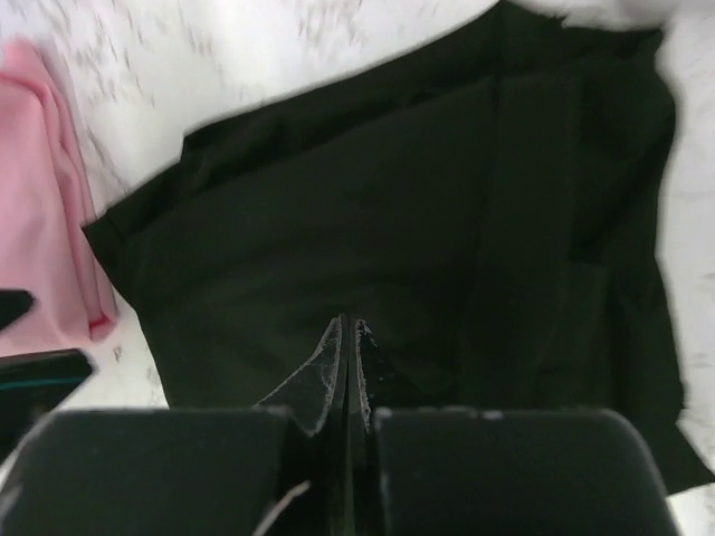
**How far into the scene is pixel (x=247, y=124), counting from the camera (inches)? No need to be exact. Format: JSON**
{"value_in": 9}

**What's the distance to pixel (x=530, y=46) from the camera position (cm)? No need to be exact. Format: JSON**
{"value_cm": 19}

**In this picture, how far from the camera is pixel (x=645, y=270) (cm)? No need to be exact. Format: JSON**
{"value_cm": 18}

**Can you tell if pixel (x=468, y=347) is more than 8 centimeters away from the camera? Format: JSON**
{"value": true}

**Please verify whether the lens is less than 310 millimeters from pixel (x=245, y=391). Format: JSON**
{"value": true}

